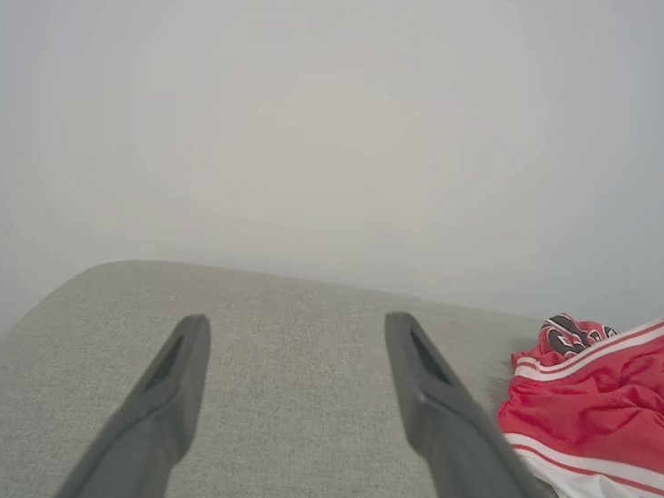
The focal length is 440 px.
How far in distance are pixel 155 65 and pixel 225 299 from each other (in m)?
0.363

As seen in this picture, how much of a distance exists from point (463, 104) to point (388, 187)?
0.514ft

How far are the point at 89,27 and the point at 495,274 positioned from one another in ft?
2.338

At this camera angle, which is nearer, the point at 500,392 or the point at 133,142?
the point at 500,392

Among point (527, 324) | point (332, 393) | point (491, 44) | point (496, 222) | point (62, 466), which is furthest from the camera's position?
point (496, 222)

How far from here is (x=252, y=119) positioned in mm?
635

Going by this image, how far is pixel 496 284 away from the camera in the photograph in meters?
0.760

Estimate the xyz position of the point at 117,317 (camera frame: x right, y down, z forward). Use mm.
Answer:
(-206, 66, 410)

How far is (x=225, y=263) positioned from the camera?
73.2 centimetres

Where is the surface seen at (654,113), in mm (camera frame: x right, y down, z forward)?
(465, -196, 657)

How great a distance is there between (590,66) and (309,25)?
0.391 meters

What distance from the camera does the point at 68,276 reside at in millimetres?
743

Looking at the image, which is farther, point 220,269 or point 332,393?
point 220,269

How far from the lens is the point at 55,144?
639mm

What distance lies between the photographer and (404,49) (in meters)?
0.604

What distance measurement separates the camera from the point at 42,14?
1.843ft

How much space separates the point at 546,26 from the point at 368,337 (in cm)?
48.9

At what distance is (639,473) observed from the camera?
0.282 metres

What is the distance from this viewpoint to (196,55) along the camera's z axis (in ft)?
1.949

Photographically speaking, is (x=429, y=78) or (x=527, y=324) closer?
(x=527, y=324)

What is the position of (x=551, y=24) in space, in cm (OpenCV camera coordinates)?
(29.1, -29.8, 60.0)

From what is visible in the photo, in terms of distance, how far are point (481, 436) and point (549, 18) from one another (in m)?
0.677

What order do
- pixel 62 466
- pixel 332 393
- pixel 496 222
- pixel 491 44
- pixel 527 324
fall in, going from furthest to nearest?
1. pixel 496 222
2. pixel 491 44
3. pixel 527 324
4. pixel 332 393
5. pixel 62 466
